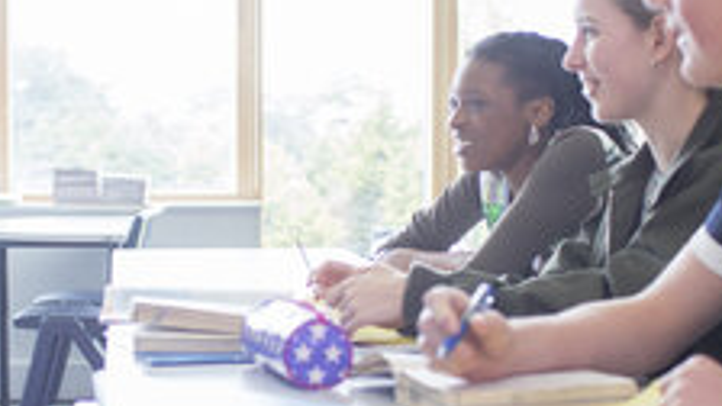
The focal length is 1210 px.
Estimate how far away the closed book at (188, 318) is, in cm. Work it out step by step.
Endpoints: (130, 311), (244, 323)
True size: about 15.7 cm
Apparent size = sqrt((244 - 130)^2 + (323 - 311)^2) = 115 px
Distance = focal length * true size / apparent size = 1210 * 15.7 / 115 = 165.2 cm
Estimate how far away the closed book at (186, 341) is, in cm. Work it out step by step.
Endpoints: (131, 341), (241, 341)
True size: about 14.6 cm
Apparent size = 241 - 131 = 110 px
Distance = focal length * true size / apparent size = 1210 * 14.6 / 110 = 160.6 cm
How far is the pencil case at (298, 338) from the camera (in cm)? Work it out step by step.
Endpoints: (243, 344), (352, 344)
True size: about 12.3 cm
Apparent size = 352 - 243 = 109 px
Distance = focal length * true size / apparent size = 1210 * 12.3 / 109 = 136.5 cm
